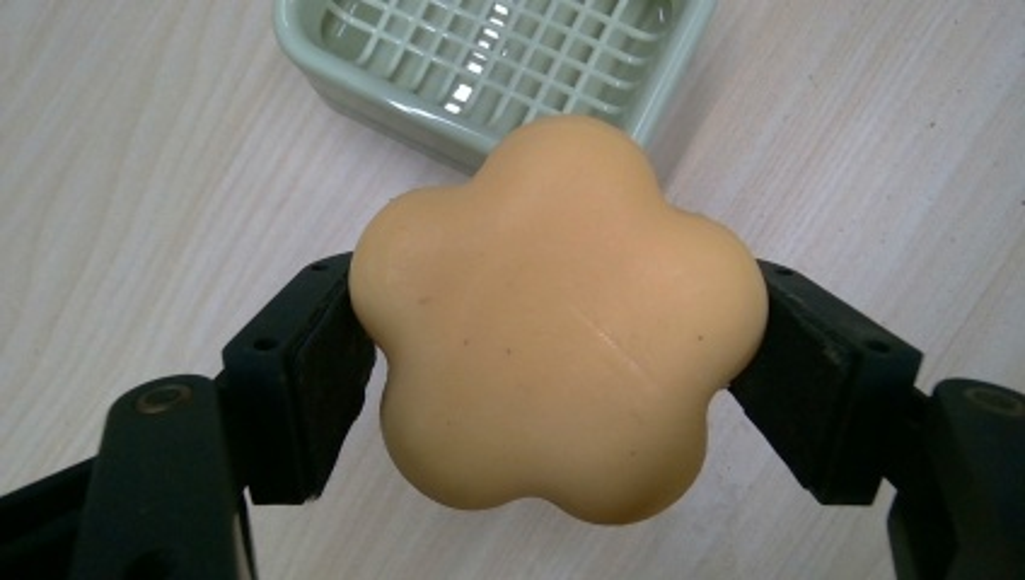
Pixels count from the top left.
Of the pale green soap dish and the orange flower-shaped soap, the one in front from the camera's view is the orange flower-shaped soap.
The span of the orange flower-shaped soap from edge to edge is 60 mm.
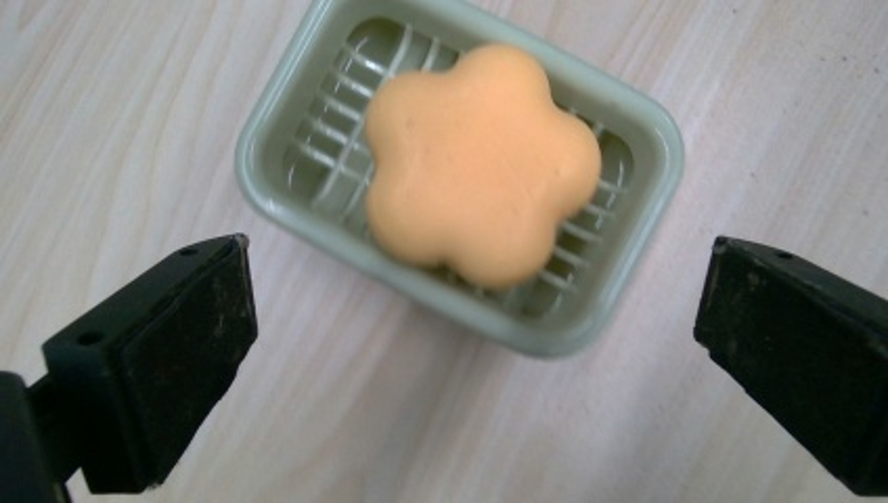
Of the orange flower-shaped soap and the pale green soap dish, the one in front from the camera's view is the orange flower-shaped soap.
